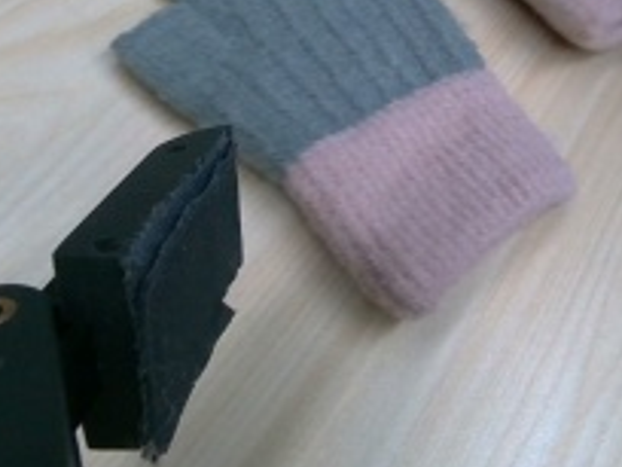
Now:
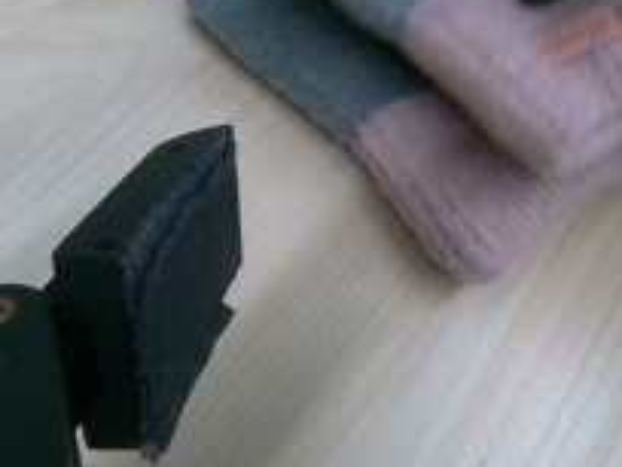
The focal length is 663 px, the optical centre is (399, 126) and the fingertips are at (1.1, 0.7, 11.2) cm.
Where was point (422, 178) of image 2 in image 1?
[350, 216]
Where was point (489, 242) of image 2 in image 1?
[419, 278]
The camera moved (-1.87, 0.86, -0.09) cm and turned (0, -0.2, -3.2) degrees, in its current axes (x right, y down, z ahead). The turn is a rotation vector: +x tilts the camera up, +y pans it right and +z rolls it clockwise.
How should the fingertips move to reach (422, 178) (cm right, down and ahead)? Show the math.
Match in image 1: (350, 216)
Lens distortion: small
Without the rotation = (350, 216) rotated by (0, 0.2, 3.2) degrees = (347, 213)
Shift in x = 347 - 422 = -75 px
Pixels from centre = 347 - 399 = -52 px
Depth = (focal length * move right - pixels from centre * move ahead) / shift = (663 * (-1.87) - (-52) * (-0.09)) / (-75) = (-1239.81 - 4.68) / (-75) = -1244.49 / (-75) = 16.6 cm
Right of the camera = (x - centre x) * depth / focal length = (422 - 399) * 16.6 / 663 = 0.6 cm
Down from the camera = (y - centre y) * depth / focal length = (178 - 126) * 16.6 / 663 = 1.3 cm
Offset = (right, down, depth) - fingertips = (0.6, 1.3, 16.6) - (1.1, 0.7, 11.2) = (-0.5, 0.6, 5.4) cm
Would the fingertips close on that exact spot? no
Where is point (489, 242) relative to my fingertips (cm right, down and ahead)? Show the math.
Match in image 1: (419, 278)
Lens distortion: small
Without the rotation = (419, 278) rotated by (0, 0.2, 3.2) degrees = (413, 279)
Shift in x = 413 - 489 = -76 px
Pixels from centre = 413 - 399 = 14 px
Depth = (focal length * move right - pixels from centre * move ahead) / shift = (663 * (-1.87) - 14 * (-0.09)) / (-76) = (-1239.81 - (-1.26)) / (-76) = -1238.55 / (-76) = 16.3 cm
Right of the camera = (x - centre x) * depth / focal length = (489 - 399) * 16.3 / 663 = 2.2 cm
Down from the camera = (y - centre y) * depth / focal length = (242 - 126) * 16.3 / 663 = 2.9 cm
Offset = (right, down, depth) - fingertips = (2.2, 2.9, 16.3) - (1.1, 0.7, 11.2) = (1.1, 2.2, 5.1) cm
Would the fingertips close on that exact spot? no
